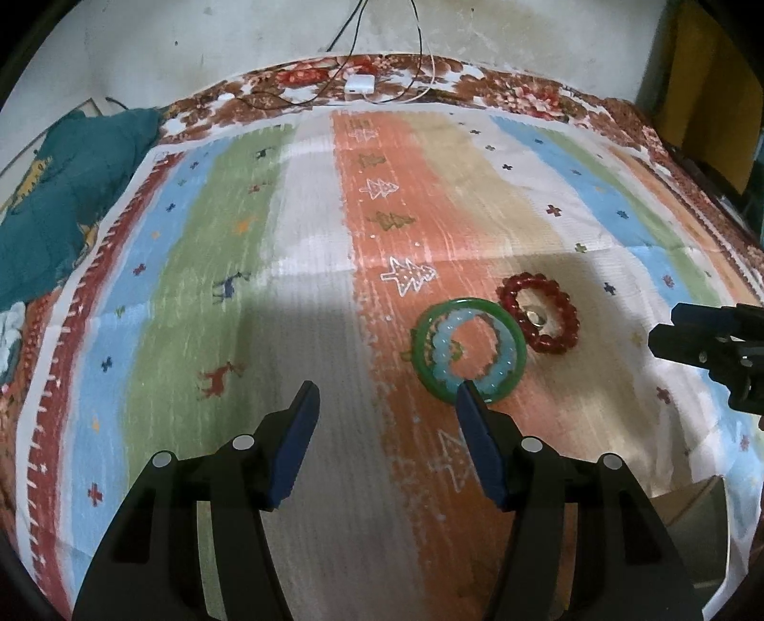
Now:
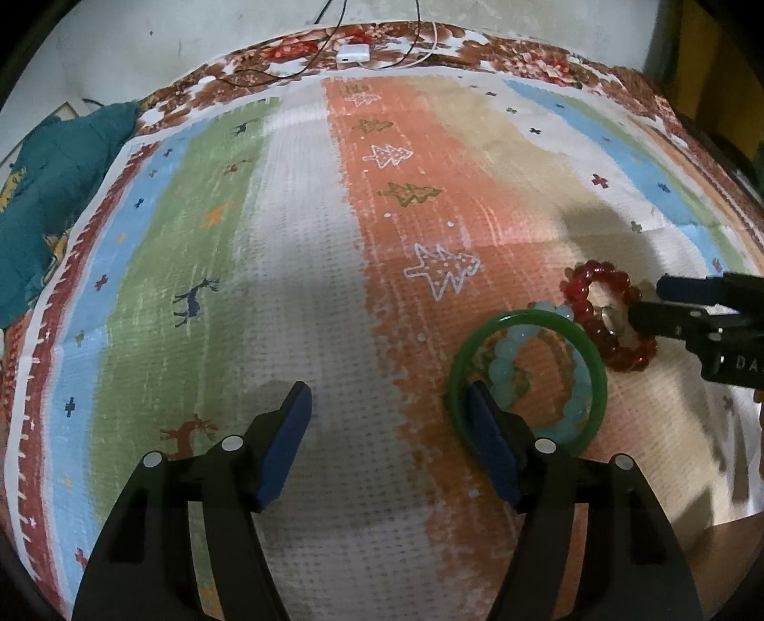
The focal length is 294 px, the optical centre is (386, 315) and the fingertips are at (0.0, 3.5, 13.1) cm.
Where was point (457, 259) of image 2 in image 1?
[419, 269]
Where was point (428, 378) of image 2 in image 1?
[391, 343]
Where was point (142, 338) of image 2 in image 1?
[183, 311]
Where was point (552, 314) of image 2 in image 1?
[486, 308]
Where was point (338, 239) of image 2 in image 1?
[337, 251]
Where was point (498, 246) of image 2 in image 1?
[451, 261]
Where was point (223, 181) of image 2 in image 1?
[248, 199]
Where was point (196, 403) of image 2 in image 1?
[230, 355]
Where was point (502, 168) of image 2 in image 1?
[466, 200]
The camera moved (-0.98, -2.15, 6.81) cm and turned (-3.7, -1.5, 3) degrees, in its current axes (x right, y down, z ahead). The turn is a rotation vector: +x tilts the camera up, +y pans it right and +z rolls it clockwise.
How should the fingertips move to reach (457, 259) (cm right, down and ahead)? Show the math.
Same point in image 1: (419, 269)
Lens distortion: small
With the camera's turn undone = (419, 269) rotated by (3.7, 1.5, -3) degrees = (424, 247)
Disparity in x = 424 - 457 = -33 px
Pixels from centre = 424 - 386 = 38 px
Depth = (focal length × move right - pixels from centre × move ahead) / disparity = (294 × (-0.98) - 38 × 6.81) / (-33) = (-288.12 - 258.78) / (-33) = -546.9 / (-33) = 16.6 cm
Right of the camera ≈ 4.1 cm
Down from the camera ≈ -3.3 cm
Offset = (right, down, depth) - fingertips = (4.1, -3.3, 16.6) - (0.0, 3.5, 13.1) = (4.1, -6.8, 3.5) cm
Would closing now pinch that exact spot? no
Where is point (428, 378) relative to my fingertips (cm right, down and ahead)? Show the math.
Same point in image 1: (391, 343)
Lens distortion: small
With the camera's turn undone = (391, 343) rotated by (3.7, 1.5, -3) degrees = (400, 323)
Disparity in y = 323 - 378 = -55 px
Pixels from centre = 323 - 315 = 8 px
Depth = (focal length × move down - pixels from centre × move ahead) / disparity = (294 × (-2.15) - 8 × 6.81) / (-55) = (-632.1 - 54.48) / (-55) = -686.58 / (-55) = 12.5 cm
Right of the camera = (x - centre x) × depth / focal length = (428 - 386) × 12.5 / 294 = 1.8 cm
Down from the camera = (y - centre y) × depth / focal length = (378 - 315) × 12.5 / 294 = 2.7 cm
Offset = (right, down, depth) - fingertips = (1.8, 2.7, 12.5) - (0.0, 3.5, 13.1) = (1.8, -0.8, -0.6) cm
Would closing now pinch that exact spot? yes
